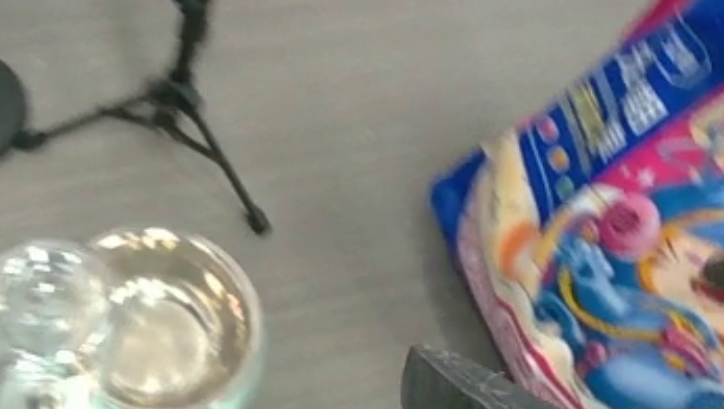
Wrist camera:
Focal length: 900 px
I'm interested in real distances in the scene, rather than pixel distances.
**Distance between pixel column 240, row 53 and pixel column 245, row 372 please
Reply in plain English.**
Straight-line distance, pixel column 240, row 53 to pixel column 245, row 372: 30.6 cm.

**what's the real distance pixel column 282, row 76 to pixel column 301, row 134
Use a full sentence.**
The Euclidean distance from pixel column 282, row 76 to pixel column 301, row 134 measures 5.9 cm.

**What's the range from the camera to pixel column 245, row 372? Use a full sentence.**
The estimated depth of pixel column 245, row 372 from the camera is 57.0 cm.

